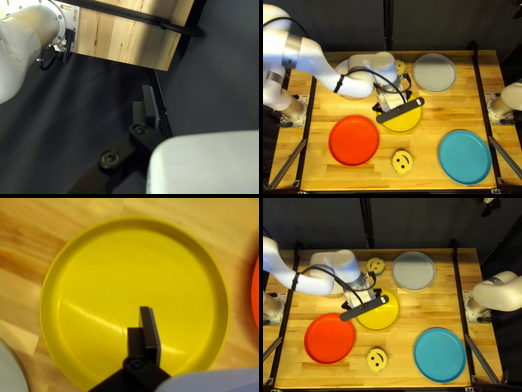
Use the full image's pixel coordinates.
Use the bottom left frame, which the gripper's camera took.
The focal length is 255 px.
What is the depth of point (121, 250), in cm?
33.2
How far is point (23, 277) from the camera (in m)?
0.352
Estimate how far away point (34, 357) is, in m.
0.385
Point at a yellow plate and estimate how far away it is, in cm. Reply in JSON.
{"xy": [129, 279], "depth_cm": 34.1}
